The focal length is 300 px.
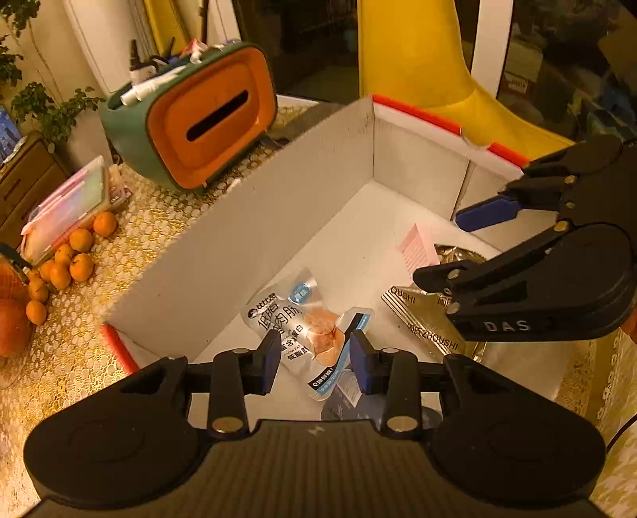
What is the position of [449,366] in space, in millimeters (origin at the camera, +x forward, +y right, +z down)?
(86, 44, 33)

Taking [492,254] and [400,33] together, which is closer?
[492,254]

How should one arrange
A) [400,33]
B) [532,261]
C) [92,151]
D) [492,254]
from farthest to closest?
1. [92,151]
2. [400,33]
3. [492,254]
4. [532,261]

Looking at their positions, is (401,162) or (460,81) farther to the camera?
(460,81)

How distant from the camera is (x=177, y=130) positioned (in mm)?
257

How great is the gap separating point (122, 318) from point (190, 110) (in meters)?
0.22

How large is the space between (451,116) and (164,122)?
1.260 feet

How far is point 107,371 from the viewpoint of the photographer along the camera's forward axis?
0.760ft

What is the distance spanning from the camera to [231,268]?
0.698 ft

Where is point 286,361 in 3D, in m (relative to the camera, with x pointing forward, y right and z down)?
(0.213, -0.021, 0.071)

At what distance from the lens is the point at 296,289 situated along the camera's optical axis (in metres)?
0.24

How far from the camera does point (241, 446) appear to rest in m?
0.05

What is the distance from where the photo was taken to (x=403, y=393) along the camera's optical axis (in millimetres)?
72

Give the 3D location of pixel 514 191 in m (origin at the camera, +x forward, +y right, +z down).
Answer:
(0.146, 0.120, -0.044)

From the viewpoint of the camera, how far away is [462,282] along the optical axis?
0.419ft

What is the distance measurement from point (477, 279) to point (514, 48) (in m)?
2.03

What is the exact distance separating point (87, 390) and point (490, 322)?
34.6cm

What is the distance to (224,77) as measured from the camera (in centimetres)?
27.1

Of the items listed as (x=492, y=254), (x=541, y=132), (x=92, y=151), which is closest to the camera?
(x=492, y=254)

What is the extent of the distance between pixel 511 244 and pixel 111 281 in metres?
0.42

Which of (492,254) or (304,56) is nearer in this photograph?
(492,254)

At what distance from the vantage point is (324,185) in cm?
25.3

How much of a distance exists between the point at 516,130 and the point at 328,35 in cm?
204.8
